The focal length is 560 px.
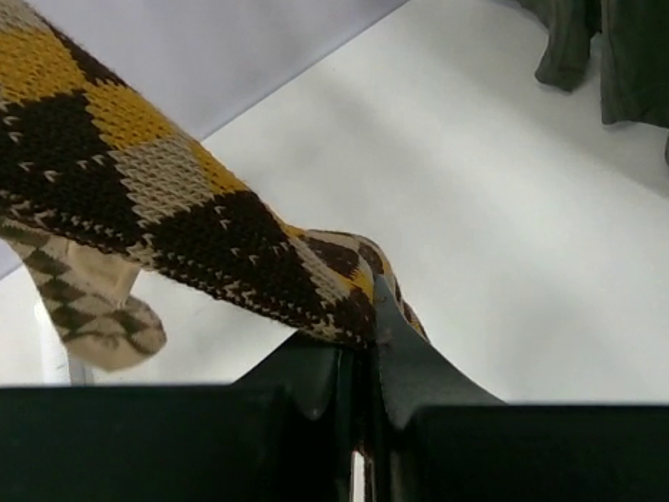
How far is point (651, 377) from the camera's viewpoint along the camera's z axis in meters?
0.344

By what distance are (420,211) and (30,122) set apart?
439 mm

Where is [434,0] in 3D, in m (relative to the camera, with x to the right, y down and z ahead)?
(0.124, -0.309, 0.668)

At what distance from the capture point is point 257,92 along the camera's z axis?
0.708 m

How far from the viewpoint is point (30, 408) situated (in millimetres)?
36

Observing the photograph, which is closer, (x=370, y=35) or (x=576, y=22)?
(x=576, y=22)

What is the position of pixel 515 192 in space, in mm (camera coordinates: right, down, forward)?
(152, -49, 463)

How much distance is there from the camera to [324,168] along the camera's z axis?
57.7 centimetres

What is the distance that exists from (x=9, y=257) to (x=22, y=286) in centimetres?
7.5

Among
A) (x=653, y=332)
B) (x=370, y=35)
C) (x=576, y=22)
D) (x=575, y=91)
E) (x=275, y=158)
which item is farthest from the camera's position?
(x=370, y=35)

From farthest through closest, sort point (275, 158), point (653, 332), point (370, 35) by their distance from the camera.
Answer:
1. point (370, 35)
2. point (275, 158)
3. point (653, 332)

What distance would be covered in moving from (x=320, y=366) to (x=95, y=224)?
3.9cm

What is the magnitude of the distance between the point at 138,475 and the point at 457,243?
0.442 metres

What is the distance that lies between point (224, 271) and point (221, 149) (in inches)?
24.11

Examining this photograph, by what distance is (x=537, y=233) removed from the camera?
434 millimetres

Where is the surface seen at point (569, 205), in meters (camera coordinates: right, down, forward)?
(0.187, -0.036, 0.435)

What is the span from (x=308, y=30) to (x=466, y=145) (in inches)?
11.62

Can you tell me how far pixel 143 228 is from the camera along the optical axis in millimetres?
77

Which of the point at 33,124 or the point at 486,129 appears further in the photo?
the point at 486,129

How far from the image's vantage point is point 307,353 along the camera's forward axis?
0.094 meters

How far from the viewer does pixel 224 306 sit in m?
0.528

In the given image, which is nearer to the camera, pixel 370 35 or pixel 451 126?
pixel 451 126

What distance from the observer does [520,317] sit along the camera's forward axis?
1.319ft
